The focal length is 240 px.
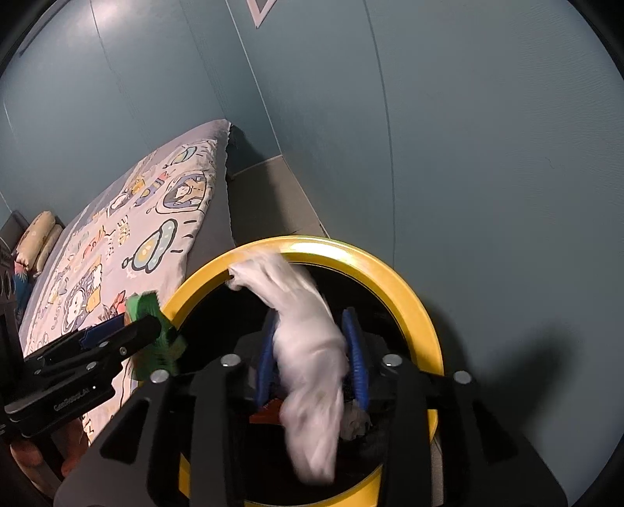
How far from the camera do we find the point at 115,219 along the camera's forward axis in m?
0.652

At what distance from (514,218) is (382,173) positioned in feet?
0.648

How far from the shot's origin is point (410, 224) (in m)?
0.272

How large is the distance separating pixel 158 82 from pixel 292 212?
1.272 metres

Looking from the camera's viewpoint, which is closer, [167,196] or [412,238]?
[412,238]

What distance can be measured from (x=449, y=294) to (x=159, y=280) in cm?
44.4

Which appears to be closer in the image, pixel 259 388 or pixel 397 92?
pixel 259 388

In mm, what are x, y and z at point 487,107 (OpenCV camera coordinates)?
(104, -87, 92)

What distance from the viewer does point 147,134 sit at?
1.208 m

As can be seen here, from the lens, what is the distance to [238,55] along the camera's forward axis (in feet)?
3.506

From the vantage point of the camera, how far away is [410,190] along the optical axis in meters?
0.239

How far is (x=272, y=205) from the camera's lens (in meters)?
1.265

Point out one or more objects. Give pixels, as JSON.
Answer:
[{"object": "white crumpled tissue", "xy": [308, 343]}]

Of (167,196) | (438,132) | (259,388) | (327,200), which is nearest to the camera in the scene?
(259,388)

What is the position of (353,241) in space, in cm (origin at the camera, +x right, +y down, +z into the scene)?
(10.9, -3.1, 61.9)

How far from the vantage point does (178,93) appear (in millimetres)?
1111

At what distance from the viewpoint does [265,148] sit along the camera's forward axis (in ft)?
5.223

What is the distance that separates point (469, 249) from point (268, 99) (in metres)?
1.296
